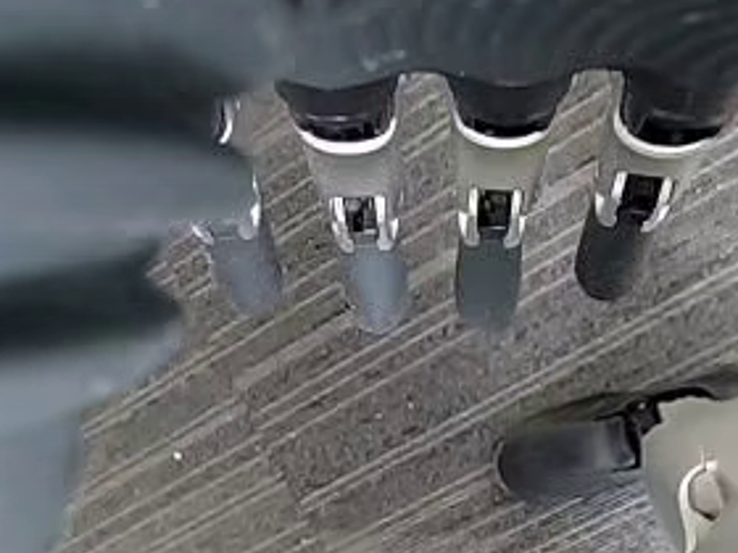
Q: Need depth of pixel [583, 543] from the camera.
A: 56.2 cm
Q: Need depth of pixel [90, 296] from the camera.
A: 6.8 cm
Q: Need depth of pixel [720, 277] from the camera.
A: 54.9 cm
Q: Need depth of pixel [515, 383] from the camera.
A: 58.3 cm
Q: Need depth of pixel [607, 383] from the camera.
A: 56.6 cm
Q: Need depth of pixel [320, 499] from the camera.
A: 61.9 cm
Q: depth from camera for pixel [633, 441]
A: 50.6 cm
